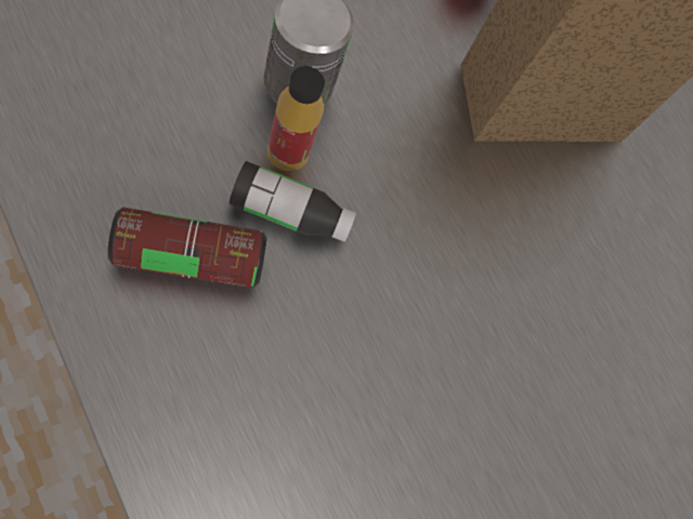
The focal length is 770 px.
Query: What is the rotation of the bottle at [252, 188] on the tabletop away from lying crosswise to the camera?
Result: 19°
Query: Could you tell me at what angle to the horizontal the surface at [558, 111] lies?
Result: 90°
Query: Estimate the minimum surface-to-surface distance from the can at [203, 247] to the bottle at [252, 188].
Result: 0.019m
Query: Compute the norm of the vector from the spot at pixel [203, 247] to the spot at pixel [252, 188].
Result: 0.078m
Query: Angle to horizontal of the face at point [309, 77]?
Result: 0°
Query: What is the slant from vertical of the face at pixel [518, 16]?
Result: 0°
